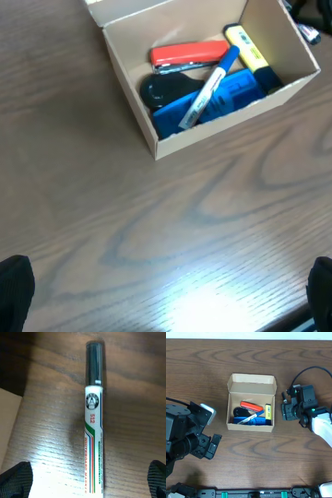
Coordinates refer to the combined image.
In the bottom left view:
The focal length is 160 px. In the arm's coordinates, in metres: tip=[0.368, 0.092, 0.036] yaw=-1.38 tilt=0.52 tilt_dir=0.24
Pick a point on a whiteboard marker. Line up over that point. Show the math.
Whiteboard marker: at (93, 424)
Where the gripper would land: (89, 462)
Error right in the picture ≈ 0.004 m
Error up in the picture ≈ 0.029 m
Picture right, in the arm's axes = (cos(yaw), sin(yaw)) = (cos(-1.38), sin(-1.38)) = (0.190, -0.982)
Picture up, in the arm's axes = (-sin(yaw), cos(yaw)) = (0.982, 0.190)
Move = error right · picture right + error up · picture up = 0.004 · (0.190, -0.982) + 0.029 · (0.982, 0.190) = (0.029, 0.002) m
Target = tip + move = (0.368, 0.092) + (0.029, 0.002) = (0.397, 0.094) m
Distance to move = √(0.029² + 0.002²) = 0.029 m
Lined up to begin with (within 0.02 m)? 0.029 ≥ 0.02, so no
